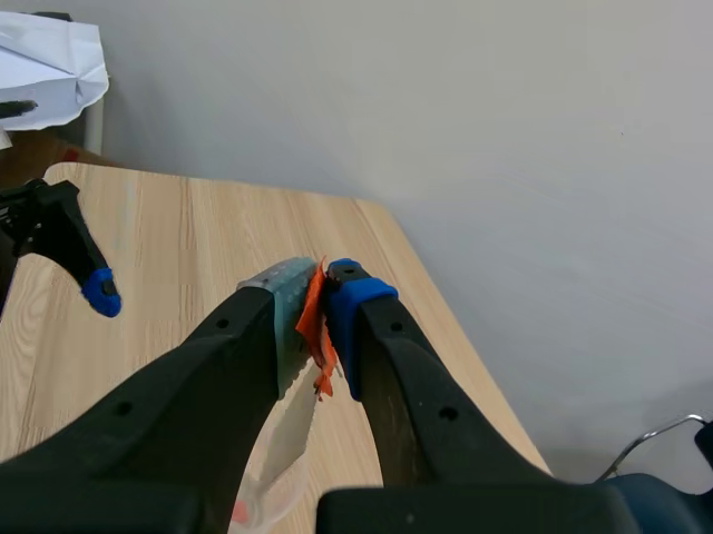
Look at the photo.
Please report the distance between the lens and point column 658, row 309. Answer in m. ~0.908 m
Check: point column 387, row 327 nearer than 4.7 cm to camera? No
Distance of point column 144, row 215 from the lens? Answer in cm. ~64.9 cm
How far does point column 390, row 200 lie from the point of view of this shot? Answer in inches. ~36.4 in
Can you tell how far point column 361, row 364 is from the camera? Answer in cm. ~10.0 cm
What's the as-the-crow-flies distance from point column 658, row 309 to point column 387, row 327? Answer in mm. ~1029 mm
